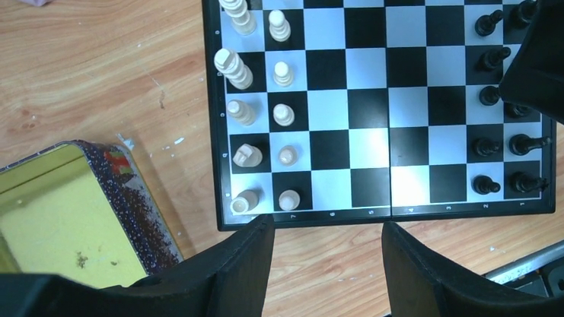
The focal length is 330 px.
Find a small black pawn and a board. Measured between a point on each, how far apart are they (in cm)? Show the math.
Small black pawn: pixel (485, 186), depth ≈ 26.5 cm
Board: pixel (382, 56), depth ≈ 25.9 cm
Offset across the image ≈ 13.3 cm
Depth offset = 26.5 - 25.9 = 0.6 cm
Distance = √(offset across the image² + depth offset²) = √(13.3² + 0.6²) = 13.3 cm
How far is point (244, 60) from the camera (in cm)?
25.5
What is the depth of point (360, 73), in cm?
26.0
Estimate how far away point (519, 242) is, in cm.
29.4
